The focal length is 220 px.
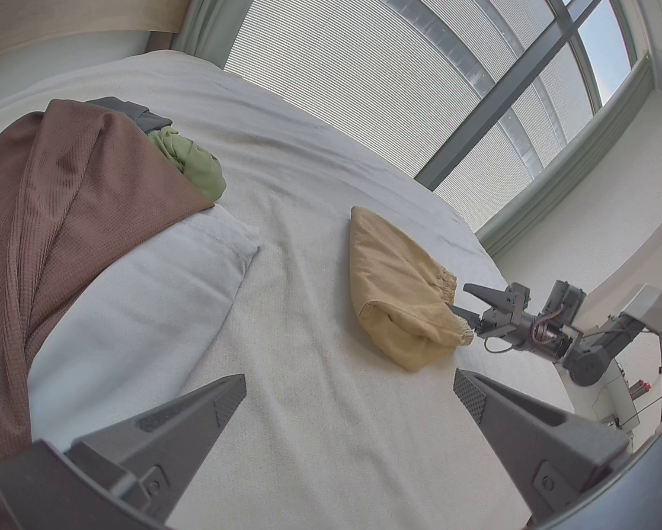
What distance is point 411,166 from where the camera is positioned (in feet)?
4.453

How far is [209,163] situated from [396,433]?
0.367 metres

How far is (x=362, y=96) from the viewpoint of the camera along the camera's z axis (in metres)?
1.004

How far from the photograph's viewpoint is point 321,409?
0.592 feet

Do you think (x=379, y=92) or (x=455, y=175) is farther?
(x=455, y=175)

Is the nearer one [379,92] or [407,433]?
[407,433]

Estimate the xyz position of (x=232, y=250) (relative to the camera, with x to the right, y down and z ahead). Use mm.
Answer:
(-94, -14, 206)

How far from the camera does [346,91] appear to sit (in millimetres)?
981

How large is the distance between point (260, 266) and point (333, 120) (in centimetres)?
115.4

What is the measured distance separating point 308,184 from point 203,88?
0.456 m

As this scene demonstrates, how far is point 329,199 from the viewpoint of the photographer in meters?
0.426

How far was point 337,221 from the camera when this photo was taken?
39.2cm

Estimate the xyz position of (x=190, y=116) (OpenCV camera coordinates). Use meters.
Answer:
(-0.274, -0.284, 0.344)

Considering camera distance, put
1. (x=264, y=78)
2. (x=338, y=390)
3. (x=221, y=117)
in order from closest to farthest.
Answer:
(x=338, y=390) < (x=221, y=117) < (x=264, y=78)

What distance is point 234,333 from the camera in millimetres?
184

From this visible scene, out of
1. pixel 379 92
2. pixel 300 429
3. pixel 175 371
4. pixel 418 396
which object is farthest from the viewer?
pixel 379 92

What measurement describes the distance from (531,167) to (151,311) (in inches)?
82.65

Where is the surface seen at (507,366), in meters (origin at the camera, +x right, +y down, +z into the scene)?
(0.415, 0.243, 0.409)

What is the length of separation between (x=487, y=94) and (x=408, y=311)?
1587 mm

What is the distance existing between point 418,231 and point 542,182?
154.9cm

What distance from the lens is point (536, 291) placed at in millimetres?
1400

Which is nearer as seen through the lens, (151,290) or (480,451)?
(151,290)

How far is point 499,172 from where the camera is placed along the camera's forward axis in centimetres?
126.6
